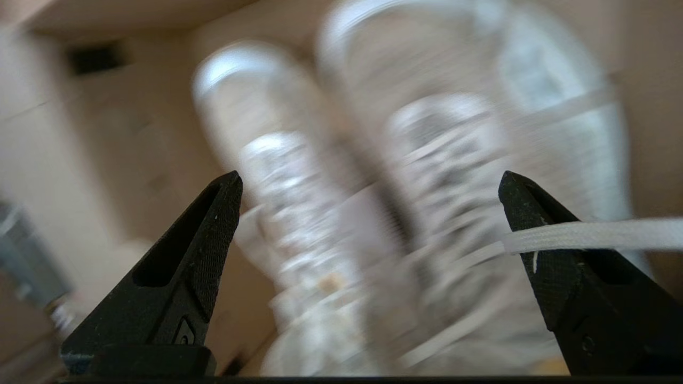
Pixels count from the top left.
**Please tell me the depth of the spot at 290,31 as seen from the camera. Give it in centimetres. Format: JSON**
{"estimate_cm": 22.3}

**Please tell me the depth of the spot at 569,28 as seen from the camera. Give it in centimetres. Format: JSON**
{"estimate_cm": 16.4}

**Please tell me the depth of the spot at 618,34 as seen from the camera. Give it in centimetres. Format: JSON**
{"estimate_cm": 15.7}

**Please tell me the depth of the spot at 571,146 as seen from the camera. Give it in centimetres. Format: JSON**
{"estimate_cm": 16.2}

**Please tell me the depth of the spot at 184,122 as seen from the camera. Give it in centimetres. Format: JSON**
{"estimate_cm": 27.0}

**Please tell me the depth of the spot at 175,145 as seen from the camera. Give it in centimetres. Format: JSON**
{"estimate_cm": 26.4}

